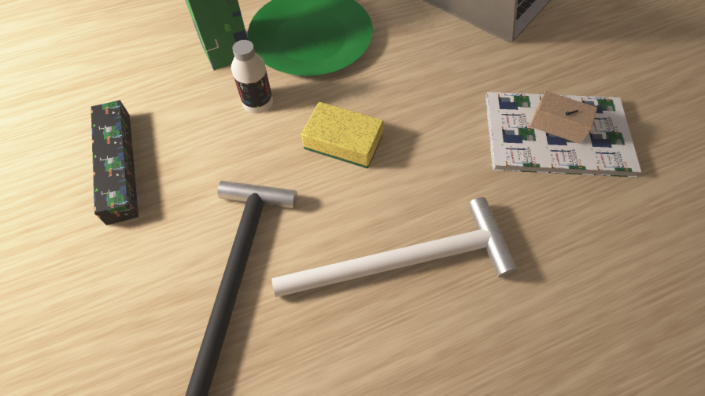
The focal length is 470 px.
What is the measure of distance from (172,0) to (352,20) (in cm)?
35.6

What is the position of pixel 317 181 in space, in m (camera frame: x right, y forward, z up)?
(-0.052, 0.704, 0.024)

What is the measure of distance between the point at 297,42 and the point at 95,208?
1.435ft

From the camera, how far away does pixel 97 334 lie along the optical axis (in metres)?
0.594

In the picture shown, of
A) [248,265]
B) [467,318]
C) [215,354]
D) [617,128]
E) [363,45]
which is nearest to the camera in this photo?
[215,354]

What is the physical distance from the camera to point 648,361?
57.1cm

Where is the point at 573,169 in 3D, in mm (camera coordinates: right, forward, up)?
(327, 697, 42)

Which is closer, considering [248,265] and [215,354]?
[215,354]

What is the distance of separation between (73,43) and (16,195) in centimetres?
32.0

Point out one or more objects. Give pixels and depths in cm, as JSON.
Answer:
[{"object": "box", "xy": [112, 163], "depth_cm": 67.9}, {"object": "hammer", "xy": [410, 255], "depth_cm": 61.6}, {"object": "plate", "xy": [310, 34], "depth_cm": 85.7}]

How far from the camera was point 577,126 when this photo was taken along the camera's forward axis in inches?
27.16

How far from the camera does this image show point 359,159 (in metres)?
0.701

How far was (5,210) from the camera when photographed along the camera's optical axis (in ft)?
2.245

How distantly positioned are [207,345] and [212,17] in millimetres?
493

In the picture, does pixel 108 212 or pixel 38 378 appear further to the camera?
pixel 108 212

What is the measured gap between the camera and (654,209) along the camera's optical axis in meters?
0.675

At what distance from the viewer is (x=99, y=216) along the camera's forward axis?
0.648 meters

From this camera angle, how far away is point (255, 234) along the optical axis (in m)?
0.661
